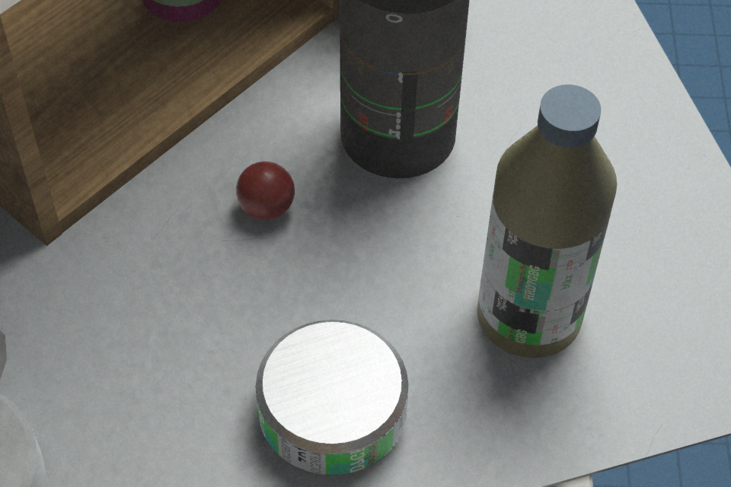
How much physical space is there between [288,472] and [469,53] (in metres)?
0.34

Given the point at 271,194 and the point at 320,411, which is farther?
the point at 271,194

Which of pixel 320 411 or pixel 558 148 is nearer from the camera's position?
pixel 558 148

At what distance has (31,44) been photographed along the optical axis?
95.5 cm

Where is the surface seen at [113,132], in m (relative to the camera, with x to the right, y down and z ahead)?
(-0.162, -0.072, 0.912)

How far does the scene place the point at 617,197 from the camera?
902 mm

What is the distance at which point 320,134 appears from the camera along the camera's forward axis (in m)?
0.93

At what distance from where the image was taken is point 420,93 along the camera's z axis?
33.19 inches

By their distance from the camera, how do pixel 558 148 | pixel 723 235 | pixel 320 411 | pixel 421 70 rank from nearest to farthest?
pixel 558 148 < pixel 320 411 < pixel 421 70 < pixel 723 235

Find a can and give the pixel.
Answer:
[332,397]

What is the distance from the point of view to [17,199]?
2.812ft

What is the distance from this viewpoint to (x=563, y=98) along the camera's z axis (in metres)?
0.70

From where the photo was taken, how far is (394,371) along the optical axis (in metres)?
0.79

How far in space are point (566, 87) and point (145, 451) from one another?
0.31 m

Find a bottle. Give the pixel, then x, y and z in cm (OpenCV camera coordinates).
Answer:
(547, 228), at (9.3, -0.8, 72.8)

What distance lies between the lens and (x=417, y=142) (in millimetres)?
882

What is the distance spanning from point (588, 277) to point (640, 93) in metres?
0.22

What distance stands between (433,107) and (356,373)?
0.18m

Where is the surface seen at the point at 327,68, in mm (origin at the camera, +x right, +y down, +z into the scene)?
(-26, -120, 963)
